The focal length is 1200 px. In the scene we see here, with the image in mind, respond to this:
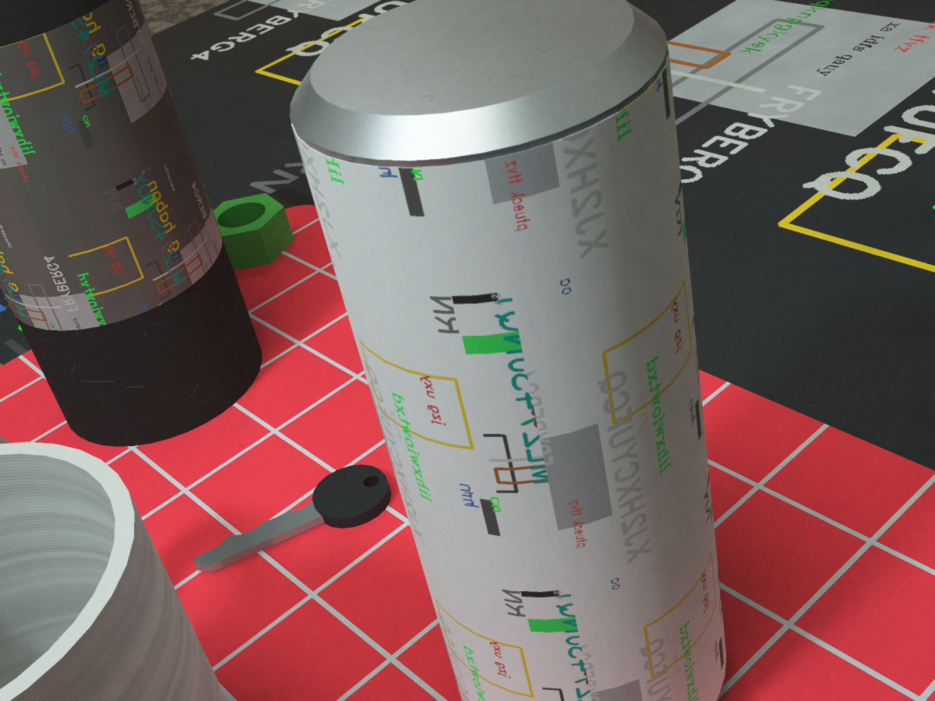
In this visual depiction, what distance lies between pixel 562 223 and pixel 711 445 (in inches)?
5.89

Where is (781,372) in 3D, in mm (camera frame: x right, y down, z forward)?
(81, 6, 308)

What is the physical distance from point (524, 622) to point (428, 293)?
2.54 inches

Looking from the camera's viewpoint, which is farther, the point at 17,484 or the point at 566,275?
the point at 17,484

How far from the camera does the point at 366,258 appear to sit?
0.16m

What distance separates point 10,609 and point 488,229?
12.9cm

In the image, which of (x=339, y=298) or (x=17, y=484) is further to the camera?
(x=339, y=298)

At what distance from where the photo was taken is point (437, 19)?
0.570 feet

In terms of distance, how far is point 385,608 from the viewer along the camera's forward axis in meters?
0.27

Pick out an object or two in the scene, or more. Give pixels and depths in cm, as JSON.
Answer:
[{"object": "key", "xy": [328, 506], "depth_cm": 29.2}]

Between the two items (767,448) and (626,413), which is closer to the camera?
(626,413)

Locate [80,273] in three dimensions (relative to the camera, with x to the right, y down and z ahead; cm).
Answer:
(-9.7, -1.9, 30.1)

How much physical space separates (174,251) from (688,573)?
170mm

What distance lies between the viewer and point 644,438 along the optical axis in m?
0.18

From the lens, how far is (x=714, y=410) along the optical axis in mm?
299

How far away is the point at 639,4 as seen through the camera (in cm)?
53.4

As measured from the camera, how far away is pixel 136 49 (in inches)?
11.46

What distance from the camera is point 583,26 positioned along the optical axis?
16.1cm
